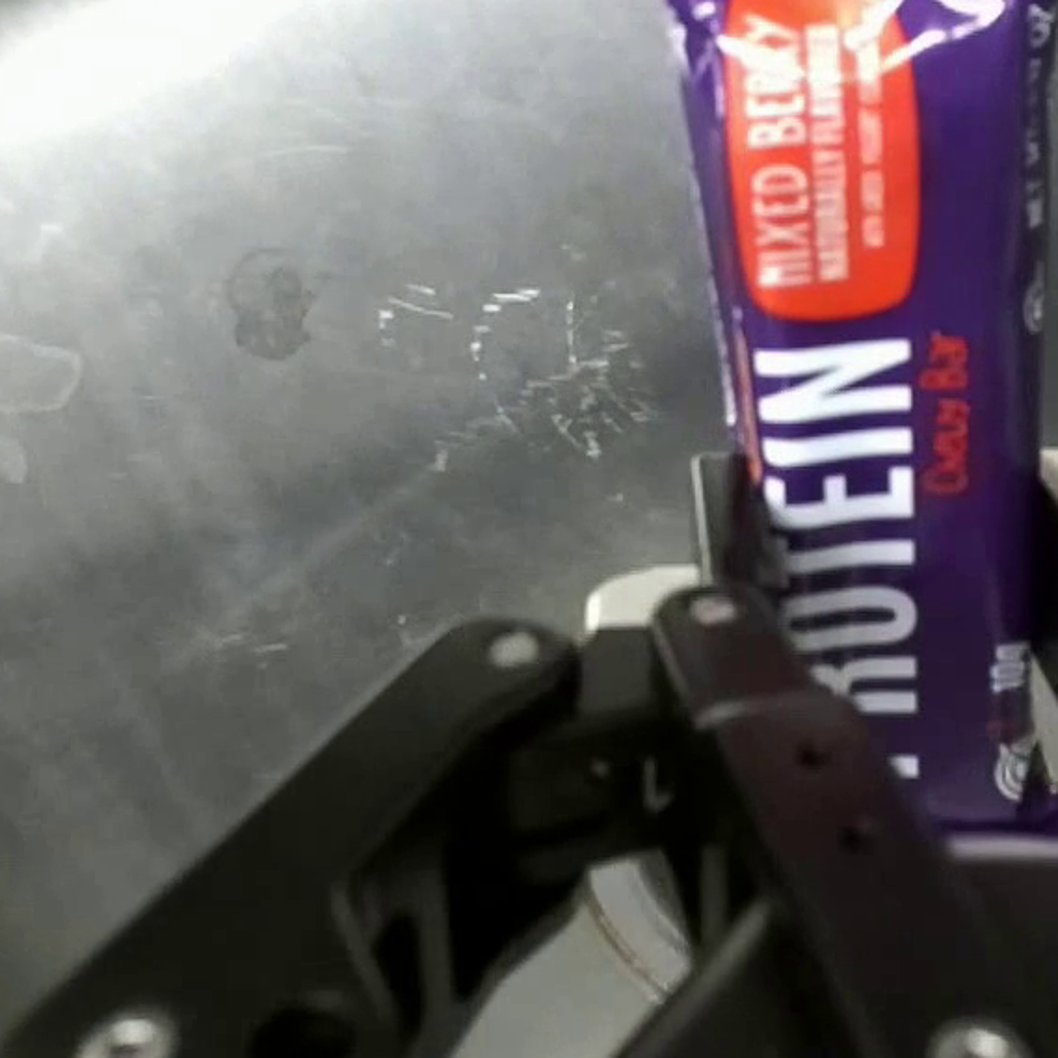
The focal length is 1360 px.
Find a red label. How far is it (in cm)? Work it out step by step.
Location: (822, 95)
Opposite edges: (730, 154), (915, 140)
Span in the image = √((915 - 730)² + (154 - 140)²) = 186 px
Physical span ≈ 1.8 cm
Distance from the camera = focal length × physical span / span in the image = 1360 × 1.8 / 186 = 13.2 cm
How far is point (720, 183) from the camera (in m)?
0.138
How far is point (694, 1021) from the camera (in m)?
0.080
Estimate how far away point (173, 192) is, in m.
0.286
